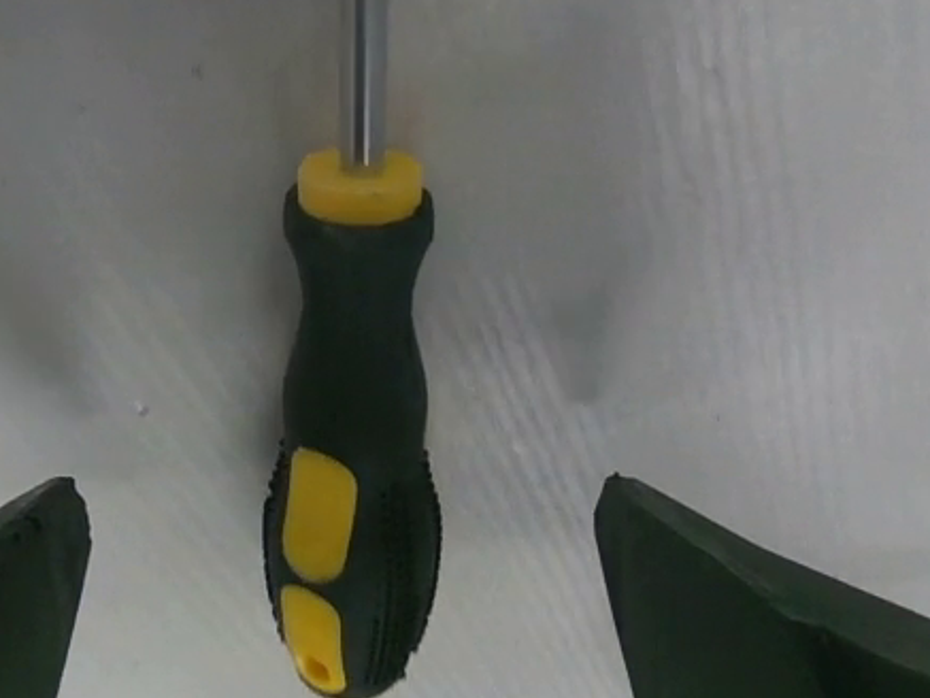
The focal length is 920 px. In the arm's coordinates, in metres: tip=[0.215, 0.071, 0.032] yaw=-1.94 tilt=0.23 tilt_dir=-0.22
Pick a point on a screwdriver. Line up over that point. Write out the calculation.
Screwdriver: at (350, 505)
Going straight down, the gripper lands at: (346, 496)
Gap right in the picture ≈ 0.001 m
Gap up in the picture ≈ 0.007 m
Picture right, in the arm's axes = (cos(yaw), sin(yaw)) = (cos(-1.94), sin(-1.94)) = (-0.361, -0.933)
Picture up, in the arm's axes = (-sin(yaw), cos(yaw)) = (0.933, -0.361)
Move = gap right × picture right + gap up × picture up = 0.001 × (-0.361, -0.933) + 0.007 × (0.933, -0.361) = (0.006, -0.003) m
New position = tip + move = (0.215, 0.071) + (0.006, -0.003) = (0.221, 0.068) m
Distance to move = √(0.006² + (-0.003)²) = 0.007 m
Lined up to begin with (within 0.02 m)? 0.007 < 0.02, so yes
